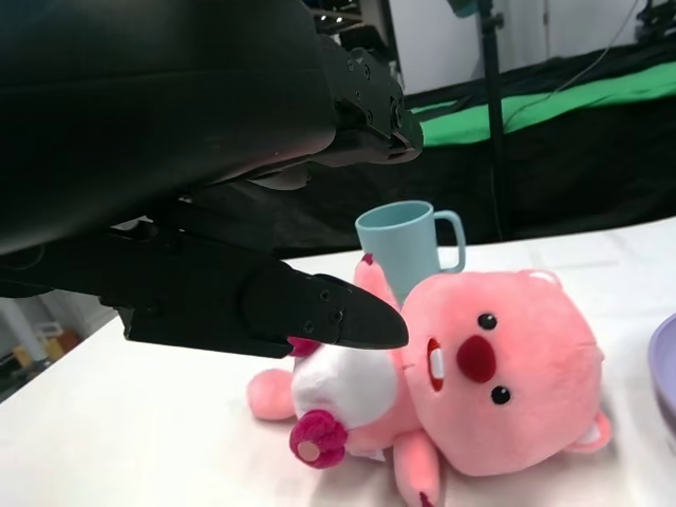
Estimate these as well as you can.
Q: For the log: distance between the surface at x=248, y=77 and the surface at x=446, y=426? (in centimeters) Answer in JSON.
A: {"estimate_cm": 21.0}
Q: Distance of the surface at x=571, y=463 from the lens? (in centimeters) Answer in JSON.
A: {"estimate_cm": 24.7}
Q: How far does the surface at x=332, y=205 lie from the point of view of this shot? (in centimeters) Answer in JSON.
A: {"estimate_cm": 103.6}
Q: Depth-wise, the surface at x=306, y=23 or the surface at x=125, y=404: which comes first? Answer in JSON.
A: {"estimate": "surface at x=306, y=23"}
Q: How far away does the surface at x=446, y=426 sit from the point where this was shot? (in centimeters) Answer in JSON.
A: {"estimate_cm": 22.4}
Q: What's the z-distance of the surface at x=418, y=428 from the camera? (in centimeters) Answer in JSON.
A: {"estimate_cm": 24.5}
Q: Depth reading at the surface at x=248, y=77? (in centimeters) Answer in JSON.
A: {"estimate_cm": 6.9}
